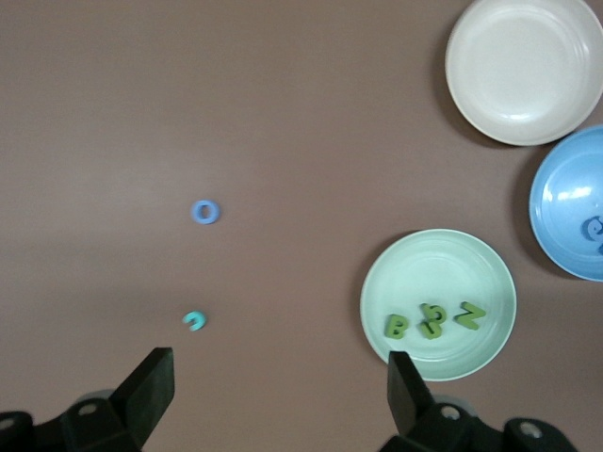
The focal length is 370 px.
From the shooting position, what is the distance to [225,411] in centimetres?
49.3

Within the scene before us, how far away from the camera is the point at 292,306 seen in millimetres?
484

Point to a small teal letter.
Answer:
(193, 320)

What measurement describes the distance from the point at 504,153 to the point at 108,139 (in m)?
0.52

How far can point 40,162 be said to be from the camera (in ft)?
1.59

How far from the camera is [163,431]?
19.55 inches

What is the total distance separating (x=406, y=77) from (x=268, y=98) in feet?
0.59

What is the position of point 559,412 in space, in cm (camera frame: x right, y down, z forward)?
(33.7, 24.2, 47.9)

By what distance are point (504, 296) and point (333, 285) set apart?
0.21 m

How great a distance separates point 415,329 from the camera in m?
0.47

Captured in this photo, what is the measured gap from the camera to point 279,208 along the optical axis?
47.9 cm

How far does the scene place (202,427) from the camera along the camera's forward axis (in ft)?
1.62

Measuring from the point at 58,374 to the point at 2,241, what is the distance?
197 mm

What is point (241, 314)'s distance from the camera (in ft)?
1.60

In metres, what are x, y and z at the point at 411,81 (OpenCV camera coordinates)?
(0.137, -0.191, 0.467)
